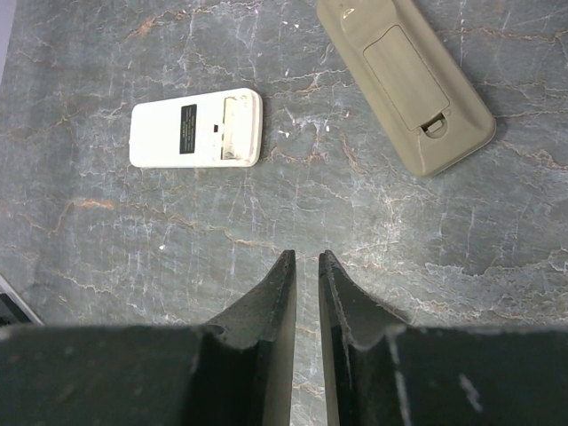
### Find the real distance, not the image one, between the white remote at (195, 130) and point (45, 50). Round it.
approx. 29 cm

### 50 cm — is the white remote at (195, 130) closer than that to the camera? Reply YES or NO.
YES

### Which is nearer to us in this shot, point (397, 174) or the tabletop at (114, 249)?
point (397, 174)

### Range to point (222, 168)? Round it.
approx. 30 cm

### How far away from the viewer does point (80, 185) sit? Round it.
approx. 41 cm

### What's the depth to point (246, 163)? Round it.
approx. 27 cm

